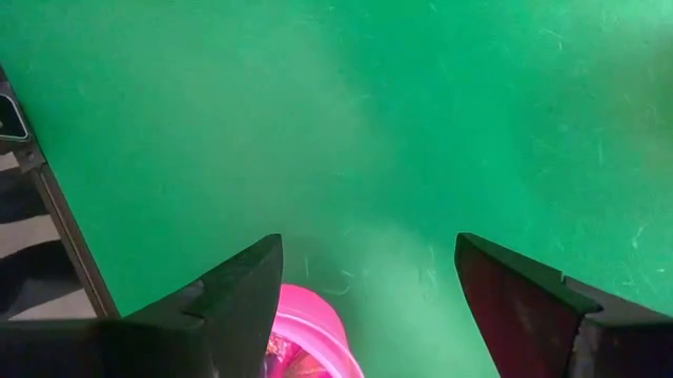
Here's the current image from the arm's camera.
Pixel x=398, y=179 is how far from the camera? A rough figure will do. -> It's 11 inches away.
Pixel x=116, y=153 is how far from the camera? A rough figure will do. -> It's 12 inches away.
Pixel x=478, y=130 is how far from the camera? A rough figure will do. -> It's 11 inches away.
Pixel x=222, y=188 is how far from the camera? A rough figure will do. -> It's 12 inches away.
